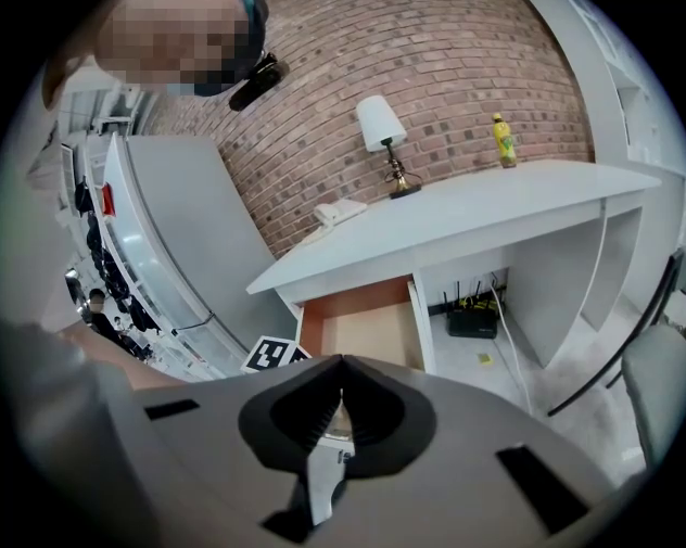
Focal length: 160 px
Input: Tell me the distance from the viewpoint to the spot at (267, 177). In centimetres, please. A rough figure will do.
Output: 76 centimetres or so.
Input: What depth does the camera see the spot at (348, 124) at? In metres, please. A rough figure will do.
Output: That's 0.57 metres.
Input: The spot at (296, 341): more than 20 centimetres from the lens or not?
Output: yes
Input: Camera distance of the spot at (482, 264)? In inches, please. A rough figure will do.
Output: Around 27 inches.
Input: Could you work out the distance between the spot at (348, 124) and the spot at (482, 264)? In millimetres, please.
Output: ~944 millimetres
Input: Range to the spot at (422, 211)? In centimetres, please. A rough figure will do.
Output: Around 29 centimetres.
